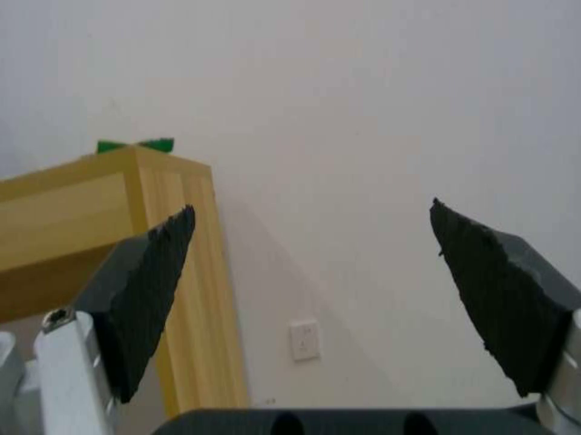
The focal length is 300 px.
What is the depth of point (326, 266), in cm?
89.6
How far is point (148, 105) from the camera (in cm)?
88.2
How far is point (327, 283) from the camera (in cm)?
89.8
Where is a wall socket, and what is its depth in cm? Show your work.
Location: (305, 346)
Edges: (291, 341), (318, 338)
Size in the image = sqrt((318 - 291)**2 + (341 - 338)**2) = 27 px
Physical size ~ 8.3 cm
Depth = focal length * physical size / size in the image = 300 * 8.3 / 27 = 92.2 cm
